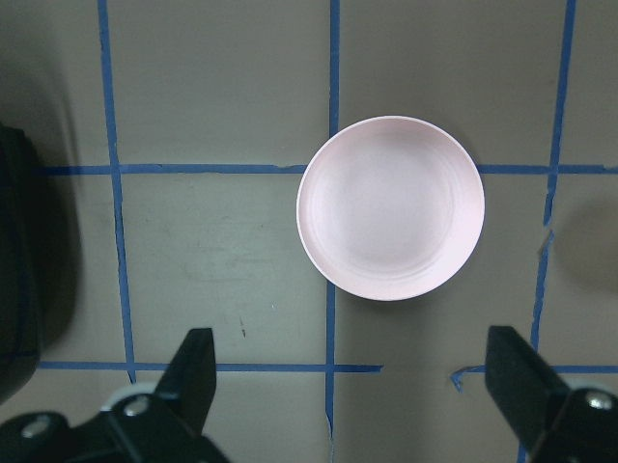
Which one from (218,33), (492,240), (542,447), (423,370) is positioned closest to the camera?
(542,447)

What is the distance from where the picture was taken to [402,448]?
21.87 inches

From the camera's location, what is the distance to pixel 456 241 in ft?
1.599

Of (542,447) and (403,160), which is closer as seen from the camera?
(542,447)

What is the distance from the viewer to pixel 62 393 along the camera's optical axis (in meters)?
0.547

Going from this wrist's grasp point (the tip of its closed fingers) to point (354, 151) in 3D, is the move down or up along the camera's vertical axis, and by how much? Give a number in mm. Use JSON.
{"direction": "up", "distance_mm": 121}

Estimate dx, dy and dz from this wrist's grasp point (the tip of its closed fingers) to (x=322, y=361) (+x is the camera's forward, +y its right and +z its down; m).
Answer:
(0.375, -0.005, 0.117)

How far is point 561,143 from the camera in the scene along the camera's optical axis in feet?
1.578

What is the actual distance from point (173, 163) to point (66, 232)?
0.148 metres

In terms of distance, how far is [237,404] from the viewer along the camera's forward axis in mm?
547

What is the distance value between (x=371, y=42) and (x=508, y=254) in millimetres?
274

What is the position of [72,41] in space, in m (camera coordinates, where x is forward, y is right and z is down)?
(0.466, -0.253, -0.195)

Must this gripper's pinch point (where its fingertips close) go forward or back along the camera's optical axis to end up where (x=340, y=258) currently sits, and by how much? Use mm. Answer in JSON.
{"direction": "forward", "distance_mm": 338}

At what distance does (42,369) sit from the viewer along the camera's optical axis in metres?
0.541

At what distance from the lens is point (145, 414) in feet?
0.319

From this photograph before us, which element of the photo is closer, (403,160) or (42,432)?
(42,432)

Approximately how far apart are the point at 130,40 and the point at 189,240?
0.717 feet

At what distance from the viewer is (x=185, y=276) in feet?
1.692

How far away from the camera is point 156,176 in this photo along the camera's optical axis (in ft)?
1.618

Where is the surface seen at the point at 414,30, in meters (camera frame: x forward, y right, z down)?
(0.461, 0.100, -0.204)

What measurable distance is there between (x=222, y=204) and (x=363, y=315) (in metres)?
0.205

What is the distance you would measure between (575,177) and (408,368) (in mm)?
284

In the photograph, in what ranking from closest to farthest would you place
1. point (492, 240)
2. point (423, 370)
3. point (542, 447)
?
point (542, 447) → point (492, 240) → point (423, 370)

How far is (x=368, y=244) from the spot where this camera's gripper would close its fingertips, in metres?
0.343

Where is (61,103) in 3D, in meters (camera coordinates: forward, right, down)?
(0.479, -0.272, -0.134)

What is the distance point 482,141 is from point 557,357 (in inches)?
10.66
